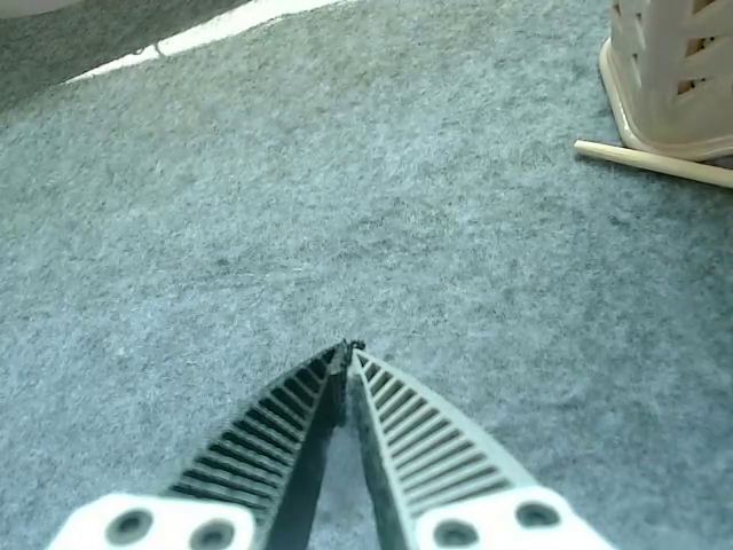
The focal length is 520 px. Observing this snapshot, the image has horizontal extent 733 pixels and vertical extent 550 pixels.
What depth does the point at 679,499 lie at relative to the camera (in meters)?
0.140

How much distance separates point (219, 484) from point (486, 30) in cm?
24.1

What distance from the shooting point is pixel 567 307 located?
0.572ft

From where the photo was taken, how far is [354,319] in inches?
7.91

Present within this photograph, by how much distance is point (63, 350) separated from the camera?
0.826ft

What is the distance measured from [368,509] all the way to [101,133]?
289 mm

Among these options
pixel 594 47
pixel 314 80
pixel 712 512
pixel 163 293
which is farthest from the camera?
pixel 314 80

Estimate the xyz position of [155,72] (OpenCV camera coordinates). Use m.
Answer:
(-0.139, -0.134, 0.343)

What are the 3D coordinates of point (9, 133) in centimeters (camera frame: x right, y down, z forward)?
(-25.9, -10.3, 37.6)

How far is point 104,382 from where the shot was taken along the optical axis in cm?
23.3

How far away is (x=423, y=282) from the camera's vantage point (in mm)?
198

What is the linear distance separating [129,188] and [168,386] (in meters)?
0.132

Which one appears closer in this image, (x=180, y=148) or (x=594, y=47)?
(x=594, y=47)

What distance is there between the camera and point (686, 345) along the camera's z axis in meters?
0.156

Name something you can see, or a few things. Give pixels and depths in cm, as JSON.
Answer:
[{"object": "loose stick", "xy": [654, 164], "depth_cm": 18.2}]

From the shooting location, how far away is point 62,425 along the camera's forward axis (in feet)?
0.753

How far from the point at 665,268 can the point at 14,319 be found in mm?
305

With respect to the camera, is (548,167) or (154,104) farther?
(154,104)
